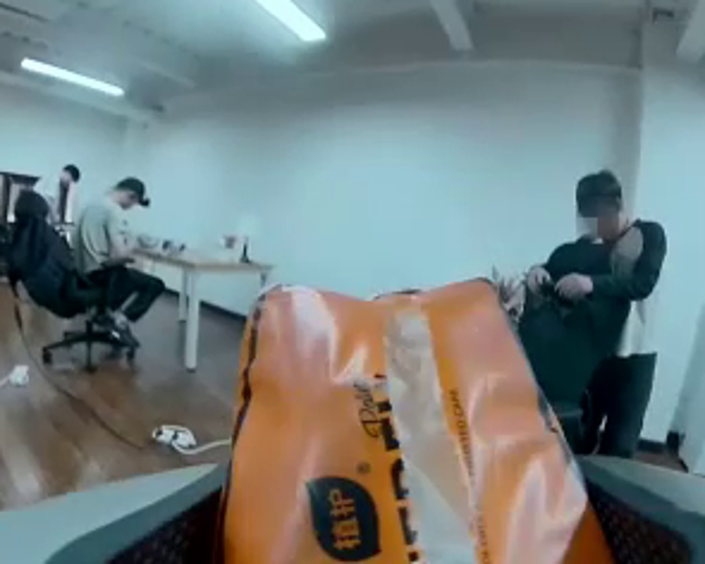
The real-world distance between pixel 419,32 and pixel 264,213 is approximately 2083 millimetres.
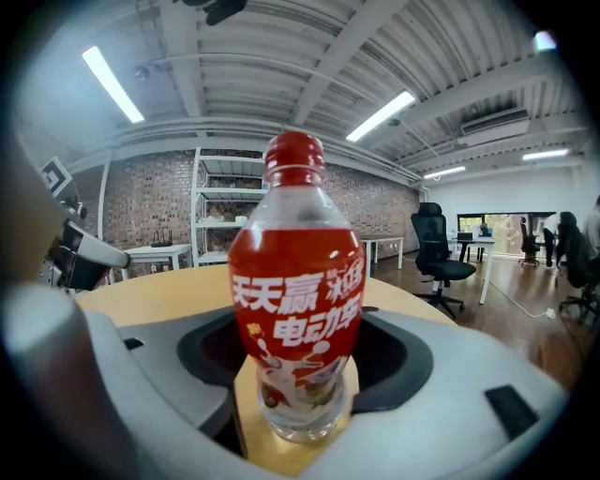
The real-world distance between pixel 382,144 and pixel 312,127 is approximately 1638 millimetres.
